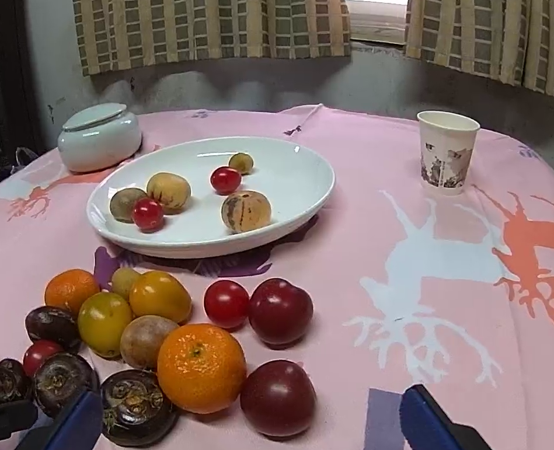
### Distance of point (44, 41) from the lens (mm)? Just the number.
1157

### Range to point (401, 5) (mm)? Just the number.
869

### What's the 3D distance point (44, 41) to point (539, 110) (mm)? Just the number.
1822

